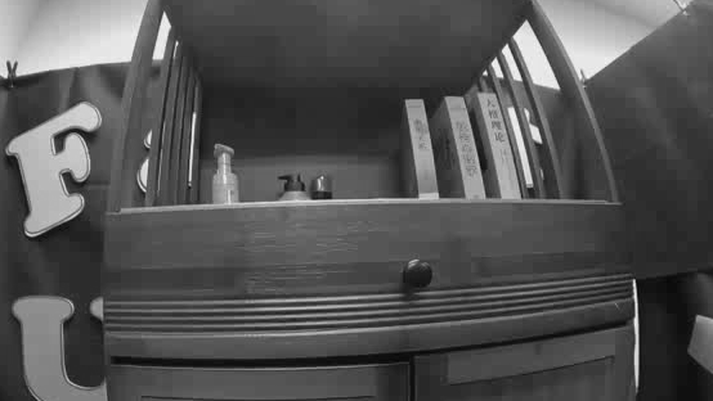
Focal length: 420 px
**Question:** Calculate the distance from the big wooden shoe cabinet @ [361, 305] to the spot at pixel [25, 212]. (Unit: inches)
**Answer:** 30.4 inches

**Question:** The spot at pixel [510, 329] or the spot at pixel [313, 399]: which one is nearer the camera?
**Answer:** the spot at pixel [313, 399]

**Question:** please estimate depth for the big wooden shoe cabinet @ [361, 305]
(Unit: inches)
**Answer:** 13.1 inches

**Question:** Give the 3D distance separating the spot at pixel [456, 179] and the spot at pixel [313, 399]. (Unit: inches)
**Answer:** 17.8 inches

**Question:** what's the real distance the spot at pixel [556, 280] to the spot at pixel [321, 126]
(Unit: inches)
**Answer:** 21.6 inches

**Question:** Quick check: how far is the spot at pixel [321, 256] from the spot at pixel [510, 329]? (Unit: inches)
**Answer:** 7.6 inches

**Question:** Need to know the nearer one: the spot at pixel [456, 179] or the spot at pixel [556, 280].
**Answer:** the spot at pixel [556, 280]

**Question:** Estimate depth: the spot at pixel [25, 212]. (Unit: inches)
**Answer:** 26.0 inches

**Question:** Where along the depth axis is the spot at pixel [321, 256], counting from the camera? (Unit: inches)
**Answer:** 13.4 inches

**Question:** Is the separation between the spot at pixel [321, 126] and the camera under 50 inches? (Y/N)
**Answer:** Y

